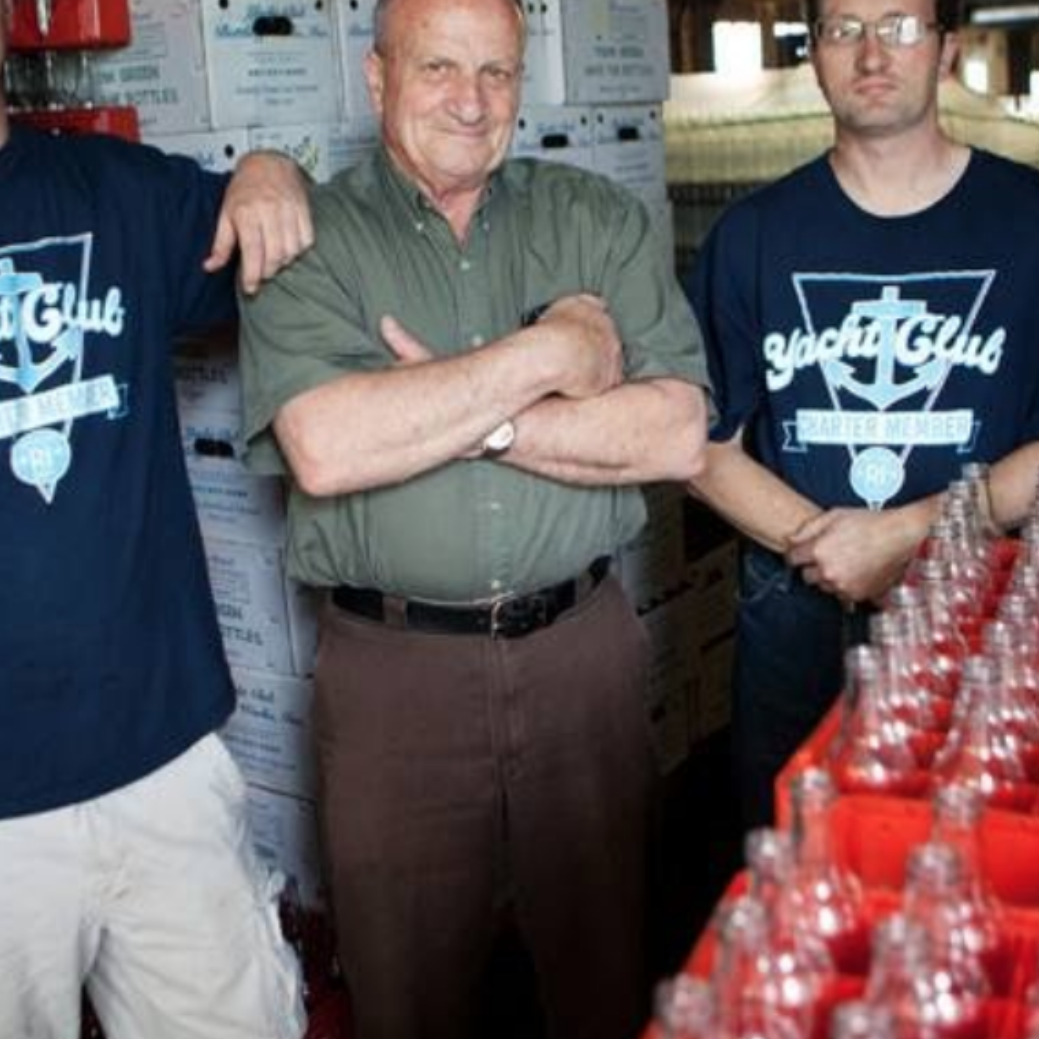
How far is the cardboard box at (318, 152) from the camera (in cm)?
310.2
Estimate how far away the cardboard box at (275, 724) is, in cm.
324.6
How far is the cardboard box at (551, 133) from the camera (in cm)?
376.6
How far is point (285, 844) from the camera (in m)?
3.287
